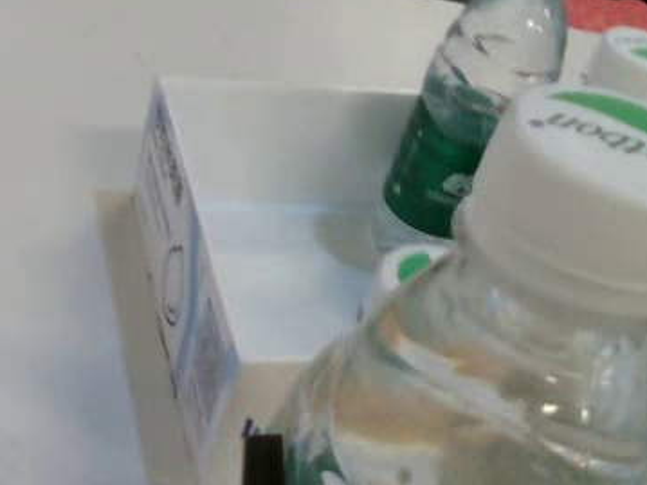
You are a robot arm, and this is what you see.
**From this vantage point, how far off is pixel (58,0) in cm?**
I'd estimate 73.5 cm.

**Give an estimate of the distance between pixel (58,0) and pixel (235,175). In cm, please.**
It's about 22.9 cm.

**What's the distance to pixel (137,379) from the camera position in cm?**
49.4 cm or so.

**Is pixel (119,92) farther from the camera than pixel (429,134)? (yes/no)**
Yes.

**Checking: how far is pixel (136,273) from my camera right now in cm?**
54.8 cm from the camera.

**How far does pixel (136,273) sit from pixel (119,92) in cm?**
roughly 16.5 cm

